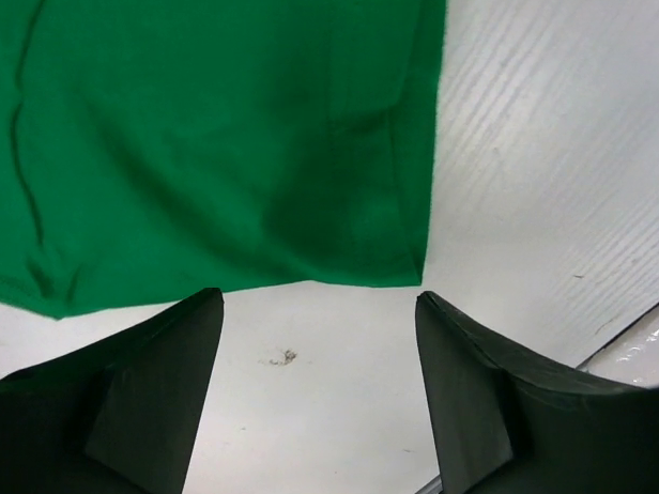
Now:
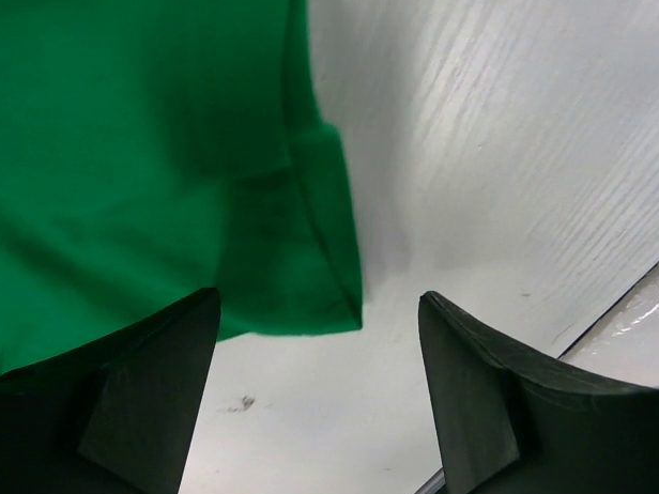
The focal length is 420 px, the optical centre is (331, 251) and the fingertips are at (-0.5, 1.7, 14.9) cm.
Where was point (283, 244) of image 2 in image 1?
[364, 190]
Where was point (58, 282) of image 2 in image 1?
[150, 202]
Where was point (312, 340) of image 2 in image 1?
[371, 292]
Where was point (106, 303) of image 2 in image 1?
[188, 228]
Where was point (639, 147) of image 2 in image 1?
out of view
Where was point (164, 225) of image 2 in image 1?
[258, 157]
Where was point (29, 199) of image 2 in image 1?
[146, 116]
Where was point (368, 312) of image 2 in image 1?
[428, 271]
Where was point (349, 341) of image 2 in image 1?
[405, 298]
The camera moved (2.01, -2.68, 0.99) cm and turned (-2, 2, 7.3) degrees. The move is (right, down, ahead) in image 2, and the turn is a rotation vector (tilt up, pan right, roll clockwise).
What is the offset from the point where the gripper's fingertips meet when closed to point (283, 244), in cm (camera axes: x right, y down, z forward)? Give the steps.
In image 1: (364, 190)
Lens distortion: small
Without the rotation = (364, 190) rotated by (2, -2, -7.3) degrees = (340, 172)
Shift in y = 172 - 244 = -72 px
Pixels from centre = 172 - 251 = -79 px
Depth = (focal length * move down - pixels from centre * move ahead) / shift = (420 * (-2.68) - (-79) * 0.99) / (-72) = (-1125.6 - (-78.21)) / (-72) = -1047.39 / (-72) = 14.5 cm
Right of the camera = (x - centre x) * depth / focal length = (283 - 331) * 14.5 / 420 = -1.7 cm
Down from the camera = (y - centre y) * depth / focal length = (244 - 251) * 14.5 / 420 = -0.2 cm
From the fingertips = (right, down, depth) - fingertips = (-1.7, -0.2, 14.5) - (-0.5, 1.7, 14.9) = (-1.2, -1.9, -0.4) cm
Between the fingers? maybe
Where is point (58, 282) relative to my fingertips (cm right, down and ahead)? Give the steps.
In image 1: (150, 202)
Lens distortion: small
Without the rotation = (150, 202) rotated by (2, -2, -7.3) degrees = (126, 211)
Shift in y = 211 - 282 = -71 px
Pixels from centre = 211 - 251 = -40 px
Depth = (focal length * move down - pixels from centre * move ahead) / shift = (420 * (-2.68) - (-40) * 0.99) / (-71) = (-1125.6 - (-39.6)) / (-71) = -1086 / (-71) = 15.3 cm
Right of the camera ~ -10.1 cm
Down from the camera ~ 1.2 cm
From the fingertips = (right, down, depth) - fingertips = (-10.1, 1.2, 15.3) - (-0.5, 1.7, 14.9) = (-9.6, -0.5, 0.4) cm
Between the fingers? no
